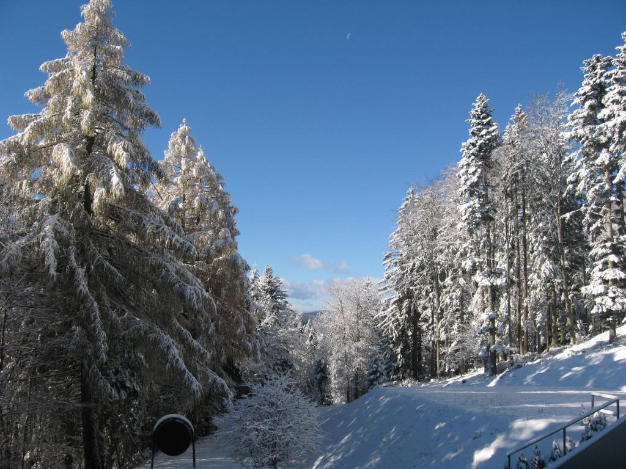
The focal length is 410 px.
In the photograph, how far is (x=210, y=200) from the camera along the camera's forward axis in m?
20.3

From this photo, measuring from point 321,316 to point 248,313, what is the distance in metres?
21.6

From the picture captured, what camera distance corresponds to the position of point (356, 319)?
125 ft

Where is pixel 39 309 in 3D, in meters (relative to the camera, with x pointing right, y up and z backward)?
(-6.02, -1.66, -8.95)

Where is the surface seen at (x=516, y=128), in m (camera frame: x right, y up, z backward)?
(12.32, 6.43, -24.64)

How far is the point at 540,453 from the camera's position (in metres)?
8.79

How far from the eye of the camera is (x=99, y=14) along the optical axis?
11359mm

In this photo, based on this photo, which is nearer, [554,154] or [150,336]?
[150,336]

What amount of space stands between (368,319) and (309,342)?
467 inches

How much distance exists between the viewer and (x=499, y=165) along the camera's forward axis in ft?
79.6

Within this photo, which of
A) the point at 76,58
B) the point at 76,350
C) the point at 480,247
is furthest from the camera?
the point at 480,247

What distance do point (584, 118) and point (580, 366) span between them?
45.3 feet

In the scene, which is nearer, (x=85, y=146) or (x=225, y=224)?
(x=85, y=146)

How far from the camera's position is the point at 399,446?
14.4 meters

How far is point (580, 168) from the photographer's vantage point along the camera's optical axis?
2427cm

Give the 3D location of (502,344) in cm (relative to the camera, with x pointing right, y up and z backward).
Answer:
(1072, -625, -2305)

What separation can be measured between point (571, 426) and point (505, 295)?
2654 cm

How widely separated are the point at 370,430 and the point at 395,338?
2065 centimetres

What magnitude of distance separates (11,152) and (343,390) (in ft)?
141

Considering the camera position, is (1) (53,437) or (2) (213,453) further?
(2) (213,453)

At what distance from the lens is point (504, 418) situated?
11297mm

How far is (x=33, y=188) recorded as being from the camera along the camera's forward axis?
10523 mm

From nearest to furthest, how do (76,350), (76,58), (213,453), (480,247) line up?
(76,350) < (76,58) < (213,453) < (480,247)
